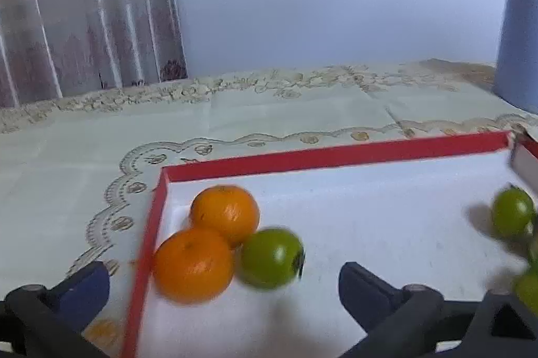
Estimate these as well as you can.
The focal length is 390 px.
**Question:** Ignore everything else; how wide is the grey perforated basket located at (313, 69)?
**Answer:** I can't find the grey perforated basket in this picture.

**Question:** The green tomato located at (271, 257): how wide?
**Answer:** 36 mm

